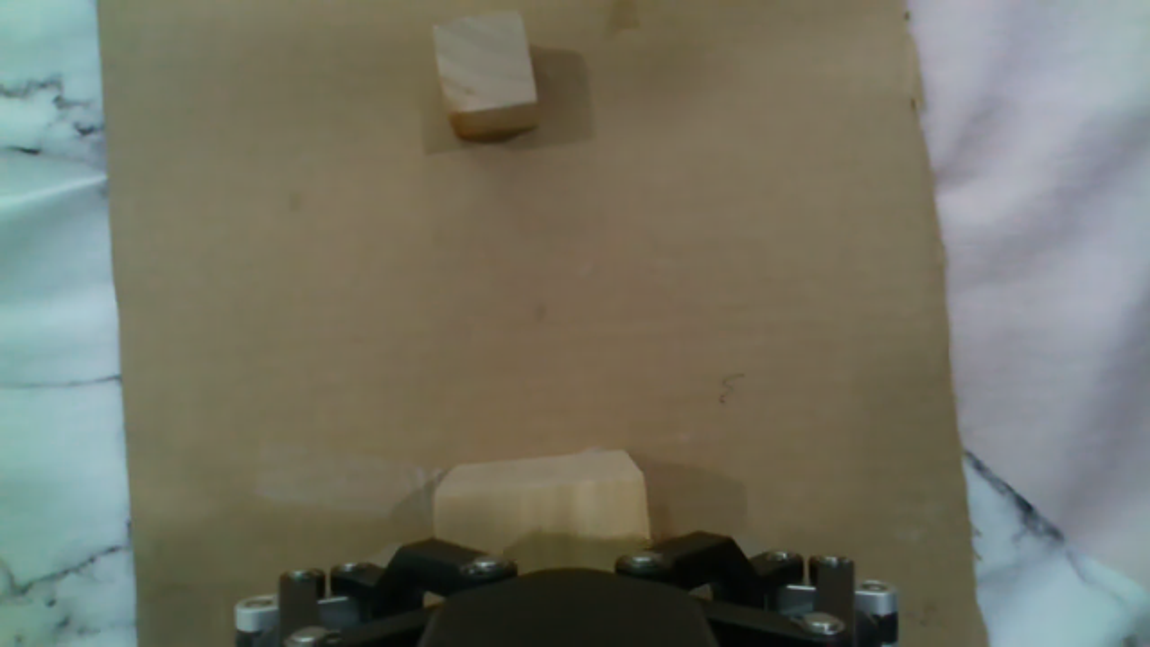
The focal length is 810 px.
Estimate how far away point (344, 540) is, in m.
0.281
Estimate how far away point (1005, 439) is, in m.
0.294
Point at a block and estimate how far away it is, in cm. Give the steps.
Pixel: (480, 42)
Opposite edges: (440, 85), (533, 70)
Size in pixels = √((533 - 440)² + (85 - 70)²) = 94 px
True size ≈ 3.0 cm
Depth = focal length · true size / size in pixels = 810 · 3.0 / 94 = 25.9 cm
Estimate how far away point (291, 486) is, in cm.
28.2
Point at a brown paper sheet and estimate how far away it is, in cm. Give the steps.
Pixel: (640, 281)
Opposite edges: (123, 323), (944, 323)
Size in pixels = 944 - 123 = 821 px
True size ≈ 29.0 cm
Depth = focal length · true size / size in pixels = 810 · 29.0 / 821 = 28.6 cm
